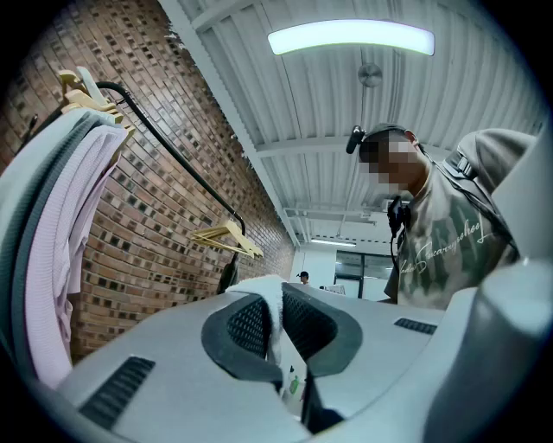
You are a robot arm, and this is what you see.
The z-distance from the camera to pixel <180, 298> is 78.4 centimetres.
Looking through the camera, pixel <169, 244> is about 74.0 centimetres away.
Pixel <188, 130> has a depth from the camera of 75.6 centimetres.
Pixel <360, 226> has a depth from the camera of 317.0 centimetres.
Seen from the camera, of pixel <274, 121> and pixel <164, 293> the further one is pixel <274, 121>.
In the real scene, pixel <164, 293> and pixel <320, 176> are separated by 242.9 centimetres, point to point.
